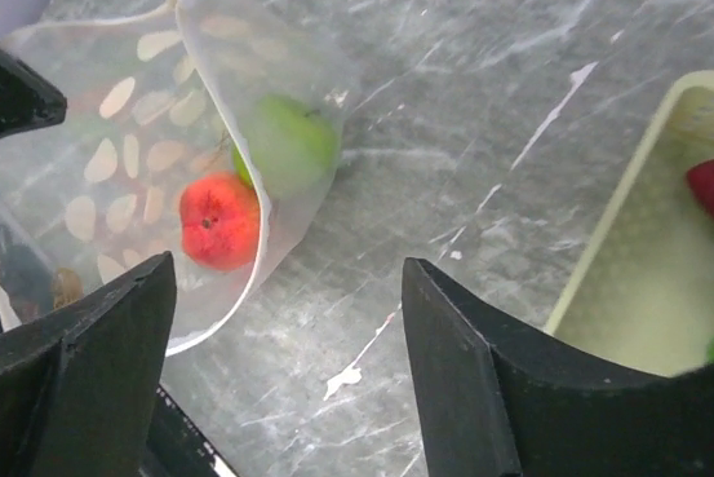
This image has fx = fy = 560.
- To close the horizontal gap between the fruit at column 218, row 203 and the gripper by moving only the gripper, should it be shifted left or right?
- Left
- As seen from the camera, a string stretched from the gripper to the fruit at column 218, row 203 would run in which direction, right or left?
- Left
